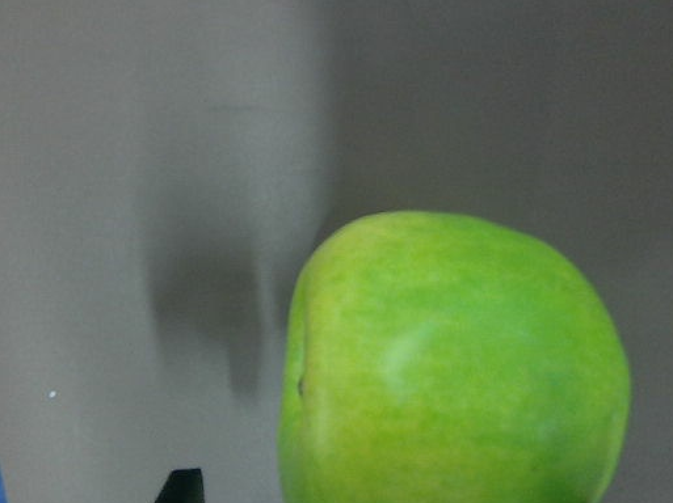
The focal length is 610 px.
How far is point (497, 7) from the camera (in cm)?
16.0
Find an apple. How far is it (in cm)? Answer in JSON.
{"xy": [454, 391], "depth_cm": 13.4}
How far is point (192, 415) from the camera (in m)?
0.189
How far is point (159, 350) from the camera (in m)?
0.184
